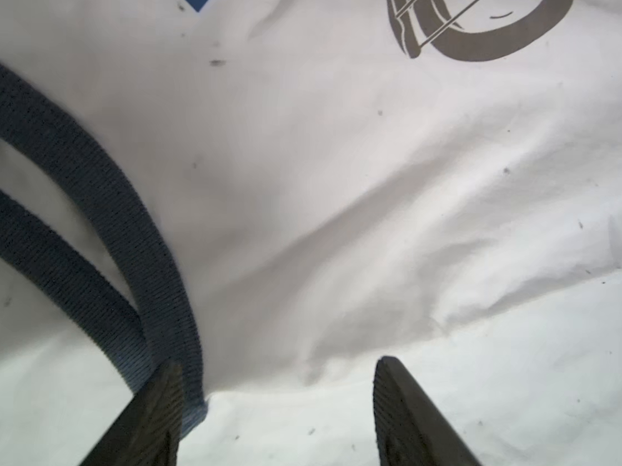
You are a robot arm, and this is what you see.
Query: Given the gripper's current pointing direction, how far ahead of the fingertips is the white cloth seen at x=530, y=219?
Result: Something like 81 mm.
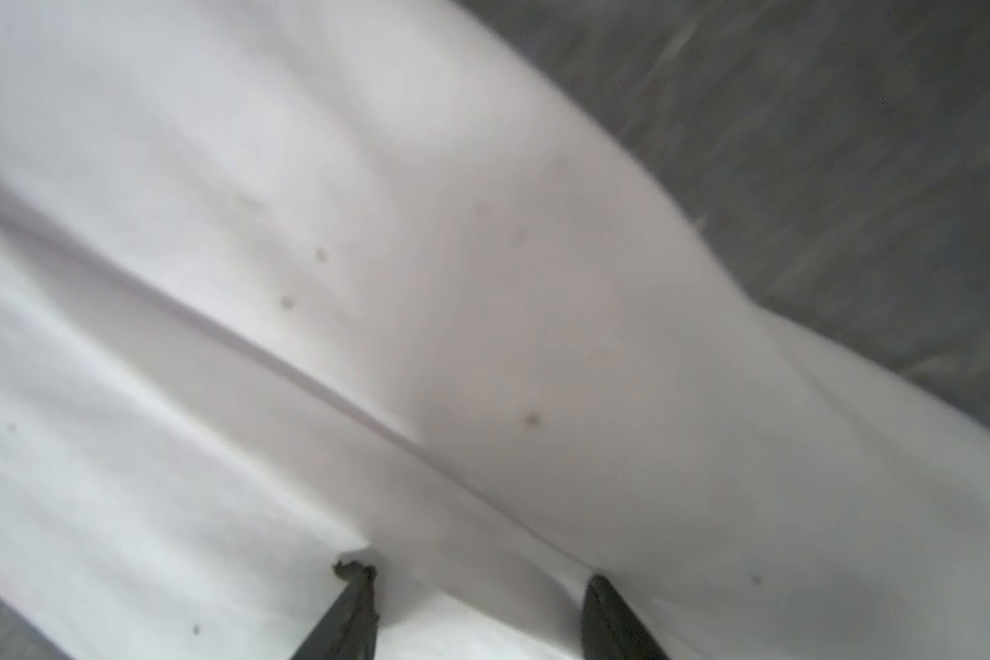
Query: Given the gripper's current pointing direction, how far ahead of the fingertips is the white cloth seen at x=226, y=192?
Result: Something like 19 mm.
